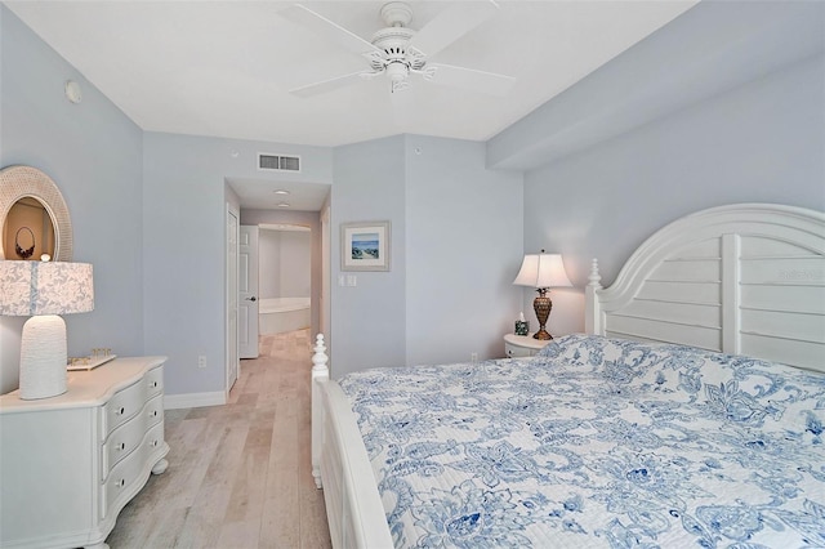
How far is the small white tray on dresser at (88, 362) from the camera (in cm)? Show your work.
Endpoints: (68, 363), (115, 358)
True size ≈ 26.6 cm
Size in pixels = √((115 - 68)² + (363 - 358)²) = 47 px
Focal length ≈ 400 px
Depth = focal length · true size / size in pixels = 400 · 26.6 / 47 = 226.4 cm
